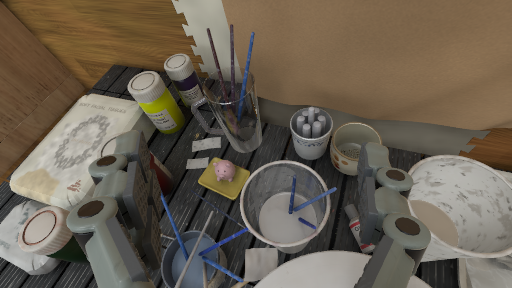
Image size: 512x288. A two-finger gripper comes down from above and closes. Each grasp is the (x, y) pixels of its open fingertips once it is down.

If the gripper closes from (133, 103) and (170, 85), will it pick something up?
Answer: Yes

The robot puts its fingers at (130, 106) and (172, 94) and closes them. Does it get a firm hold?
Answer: Yes

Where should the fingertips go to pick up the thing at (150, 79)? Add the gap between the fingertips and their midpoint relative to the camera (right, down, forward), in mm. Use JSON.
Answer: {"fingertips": [[132, 105], [170, 83]], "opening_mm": 83, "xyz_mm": [-199, -96, 480]}

